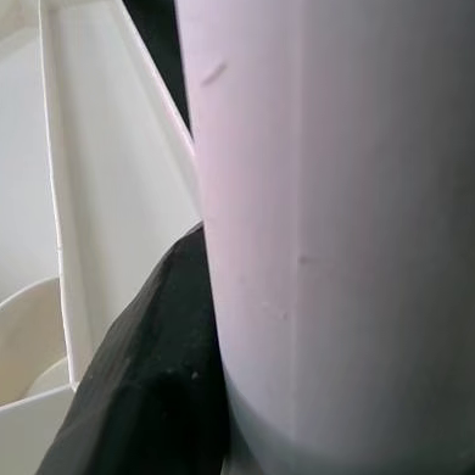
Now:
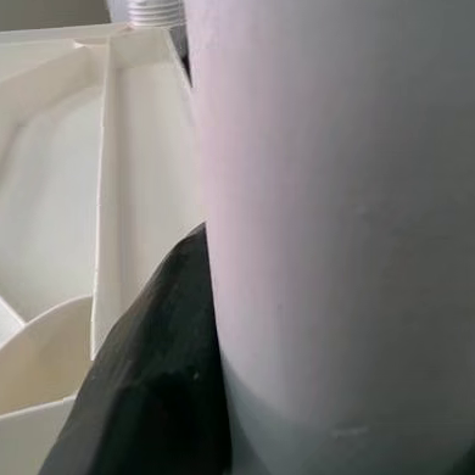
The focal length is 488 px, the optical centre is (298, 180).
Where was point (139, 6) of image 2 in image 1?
out of view
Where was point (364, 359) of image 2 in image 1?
[388, 397]
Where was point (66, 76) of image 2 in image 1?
out of view
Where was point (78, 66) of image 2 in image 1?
[4, 6]
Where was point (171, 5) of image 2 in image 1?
out of view
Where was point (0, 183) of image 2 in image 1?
out of view
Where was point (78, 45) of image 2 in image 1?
out of view
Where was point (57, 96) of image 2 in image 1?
out of view
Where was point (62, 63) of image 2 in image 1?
out of view
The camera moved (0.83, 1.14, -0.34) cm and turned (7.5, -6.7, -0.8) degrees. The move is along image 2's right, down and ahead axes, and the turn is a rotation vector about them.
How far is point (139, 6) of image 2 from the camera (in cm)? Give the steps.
Same point in image 1: out of view, so can't triangulate
Depth by eye ≈ 46.6 cm
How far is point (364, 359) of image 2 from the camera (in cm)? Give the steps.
Same point in image 1: (388, 397)
Lens distortion: small
Corrected for the turn = (388, 397) rotated by (-7.5, 6.7, 0.8) degrees = (454, 489)
Disparity in y = 489 - 359 = 130 px
Pixels from centre = 489 - 180 = 309 px
Depth = (focal length * move down - pixels from centre * move ahead) / disparity = (488 * 1.14 - 309 * (-0.34)) / 130 = (556.32 - (-105.06)) / 130 = 661.38 / 130 = 5.1 cm
